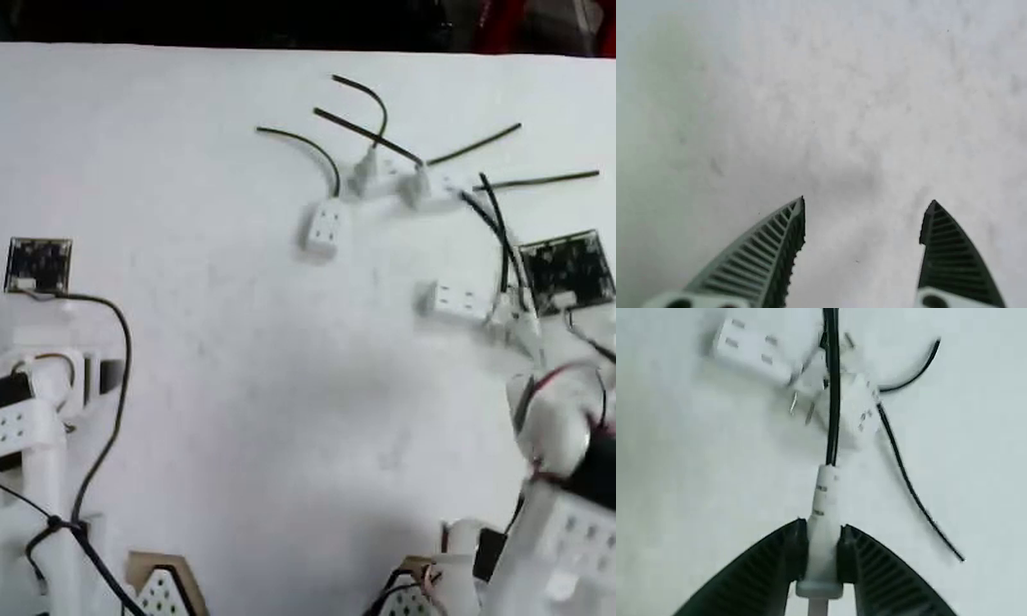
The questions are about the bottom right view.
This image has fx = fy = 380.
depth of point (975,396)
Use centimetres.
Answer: 28.7
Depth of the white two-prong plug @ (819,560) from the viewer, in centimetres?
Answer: 12.2
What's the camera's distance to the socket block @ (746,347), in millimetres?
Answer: 228
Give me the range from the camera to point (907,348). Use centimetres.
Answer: 27.6
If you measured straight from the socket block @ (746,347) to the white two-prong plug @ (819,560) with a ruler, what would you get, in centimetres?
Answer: 15.1
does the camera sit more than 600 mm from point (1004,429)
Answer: no
